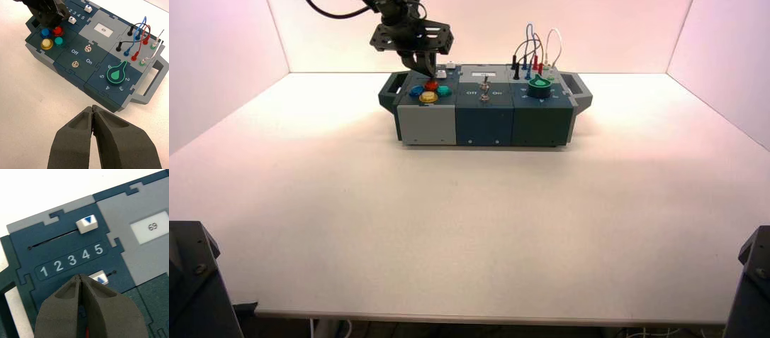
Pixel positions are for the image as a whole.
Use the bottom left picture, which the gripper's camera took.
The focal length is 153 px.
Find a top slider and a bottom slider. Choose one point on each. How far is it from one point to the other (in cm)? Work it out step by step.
Top slider: pixel (87, 224), depth ≈ 14.7 cm
Bottom slider: pixel (101, 278), depth ≈ 14.5 cm
Offset in the image plane ≈ 5.4 cm
Depth offset = 14.7 - 14.5 = 0.2 cm
Total distance = √(offset in the image plane² + depth offset²) = √(5.4² + 0.2²) = 5.4 cm
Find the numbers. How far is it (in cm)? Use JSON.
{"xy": [71, 260], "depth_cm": 15.4}
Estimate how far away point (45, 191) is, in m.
0.262
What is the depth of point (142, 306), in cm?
15.0
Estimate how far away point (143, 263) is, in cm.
15.9
